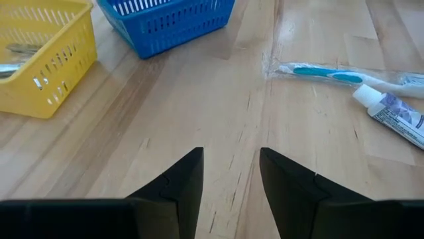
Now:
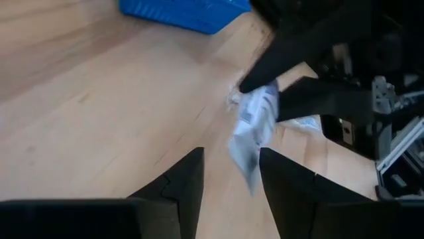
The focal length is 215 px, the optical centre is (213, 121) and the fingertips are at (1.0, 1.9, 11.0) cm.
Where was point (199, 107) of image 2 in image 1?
[245, 97]
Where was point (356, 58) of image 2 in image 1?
out of view
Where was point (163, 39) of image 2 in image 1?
[185, 58]
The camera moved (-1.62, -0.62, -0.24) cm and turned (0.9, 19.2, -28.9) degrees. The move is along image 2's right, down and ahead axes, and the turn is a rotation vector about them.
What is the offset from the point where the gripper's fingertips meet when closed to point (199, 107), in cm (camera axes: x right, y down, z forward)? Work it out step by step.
In image 1: (245, 97)
Lens distortion: small
With the camera's turn undone = (245, 97) rotated by (-0.9, -19.2, 28.9) degrees = (182, 101)
Parallax in x = 182 - 199 = -17 px
Pixels from centre = 182 - 213 = -31 px
Depth = (focal length * move right - pixels from centre * move ahead) / parallax = (215 * (-1.62) - (-31) * (-0.24)) / (-17) = (-348.3 - 7.44) / (-17) = -355.74 / (-17) = 20.9 cm
Right of the camera = (x - centre x) * depth / focal length = (199 - 213) * 20.9 / 215 = -1.4 cm
Down from the camera = (y - centre y) * depth / focal length = (107 - 121) * 20.9 / 215 = -1.4 cm
From the fingertips = (right, down, depth) - fingertips = (-1.4, -1.4, 20.9) - (1.0, 1.9, 11.0) = (-2.4, -3.3, 9.9) cm
Is that point where the fingertips would close? no
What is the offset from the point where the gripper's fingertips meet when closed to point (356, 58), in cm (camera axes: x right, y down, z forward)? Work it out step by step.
In image 1: out of view, so can't triangulate
Depth: about 14.6 cm
Right of the camera: about 9.8 cm
Down from the camera: about -4.4 cm
From the fingertips = (right, down, depth) - fingertips = (9.8, -4.4, 14.6) - (1.0, 1.9, 11.0) = (8.8, -6.3, 3.6) cm
Is that point where the fingertips would close? no
